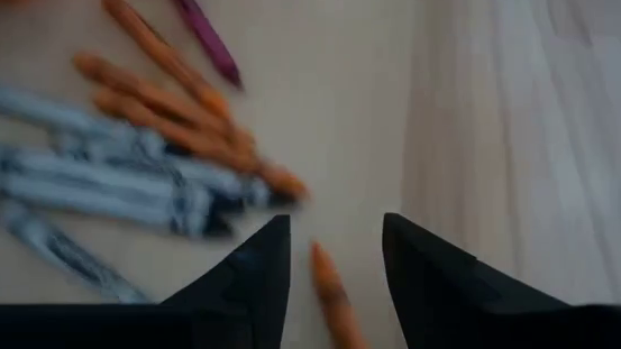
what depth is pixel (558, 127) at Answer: 19.1 centimeters
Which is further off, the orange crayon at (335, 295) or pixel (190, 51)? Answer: Pixel (190, 51)
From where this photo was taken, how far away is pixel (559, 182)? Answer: 17.3 centimeters
